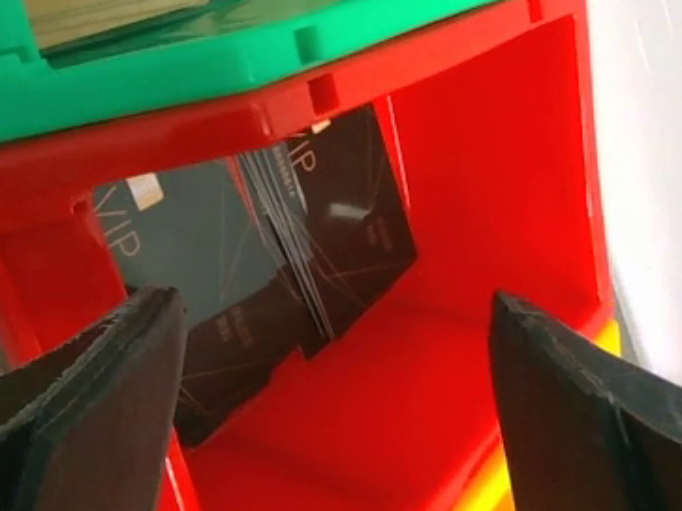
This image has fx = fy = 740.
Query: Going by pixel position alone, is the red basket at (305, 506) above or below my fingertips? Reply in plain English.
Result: In the image, the red basket at (305, 506) is below the fingertips.
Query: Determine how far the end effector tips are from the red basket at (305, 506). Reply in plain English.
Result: Measured from the fingertips, the red basket at (305, 506) is 3 in away.
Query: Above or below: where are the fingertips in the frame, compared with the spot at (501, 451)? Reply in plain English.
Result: In the frame, the fingertips are above the spot at (501, 451).
